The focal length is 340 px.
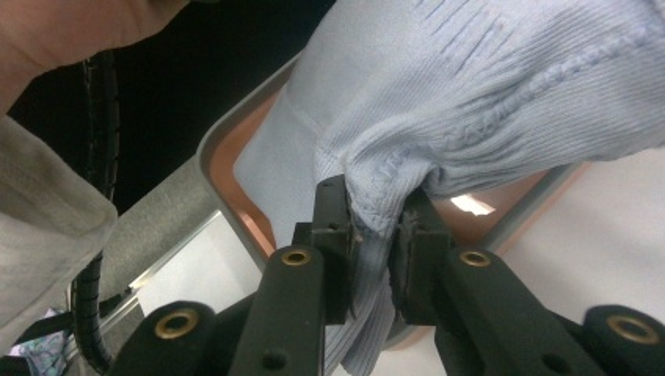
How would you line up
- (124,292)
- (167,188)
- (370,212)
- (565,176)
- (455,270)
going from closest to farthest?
(455,270)
(370,212)
(565,176)
(124,292)
(167,188)

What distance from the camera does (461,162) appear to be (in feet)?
0.305

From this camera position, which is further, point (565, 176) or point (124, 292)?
point (124, 292)

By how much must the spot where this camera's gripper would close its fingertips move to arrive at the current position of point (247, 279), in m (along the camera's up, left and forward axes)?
(-0.068, 0.078, 0.165)

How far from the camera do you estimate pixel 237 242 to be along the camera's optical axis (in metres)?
0.301

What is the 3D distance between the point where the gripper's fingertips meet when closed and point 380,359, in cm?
14.5

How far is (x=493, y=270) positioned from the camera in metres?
0.067

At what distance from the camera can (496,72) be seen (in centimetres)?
8.5

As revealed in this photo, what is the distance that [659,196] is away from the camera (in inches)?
8.07

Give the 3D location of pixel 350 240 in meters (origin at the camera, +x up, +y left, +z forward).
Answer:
(-0.013, -0.004, 0.082)

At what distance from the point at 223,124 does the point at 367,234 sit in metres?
0.193

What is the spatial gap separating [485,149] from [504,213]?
7.3cm

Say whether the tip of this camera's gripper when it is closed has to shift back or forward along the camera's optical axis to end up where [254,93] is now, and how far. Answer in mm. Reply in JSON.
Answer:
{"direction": "forward", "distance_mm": 140}

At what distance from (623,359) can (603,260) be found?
189mm

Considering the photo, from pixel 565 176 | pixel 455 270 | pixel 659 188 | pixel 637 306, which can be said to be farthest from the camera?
pixel 659 188

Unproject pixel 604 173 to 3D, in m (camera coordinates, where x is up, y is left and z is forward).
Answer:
(0.010, -0.179, 0.222)

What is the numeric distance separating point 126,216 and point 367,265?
60.54 inches

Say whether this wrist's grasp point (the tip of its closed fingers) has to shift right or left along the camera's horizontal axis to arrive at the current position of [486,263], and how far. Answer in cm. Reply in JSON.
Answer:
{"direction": "right", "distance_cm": 2.3}

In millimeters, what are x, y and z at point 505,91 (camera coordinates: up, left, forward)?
(24, -44, 86)

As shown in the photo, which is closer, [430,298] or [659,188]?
[430,298]

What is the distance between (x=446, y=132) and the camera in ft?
0.293

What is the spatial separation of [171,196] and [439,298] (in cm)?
141.7

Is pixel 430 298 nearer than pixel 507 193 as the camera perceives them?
Yes

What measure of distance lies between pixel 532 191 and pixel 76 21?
16.7cm

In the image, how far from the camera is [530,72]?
8.4cm

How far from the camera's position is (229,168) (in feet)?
0.819

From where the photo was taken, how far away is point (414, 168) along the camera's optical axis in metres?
0.092
